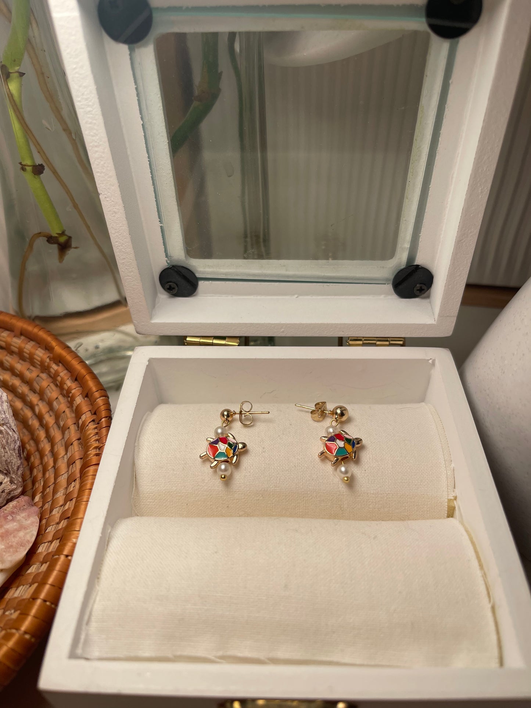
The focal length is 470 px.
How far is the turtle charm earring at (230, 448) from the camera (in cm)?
12.5
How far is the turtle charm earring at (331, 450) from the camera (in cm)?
12.5
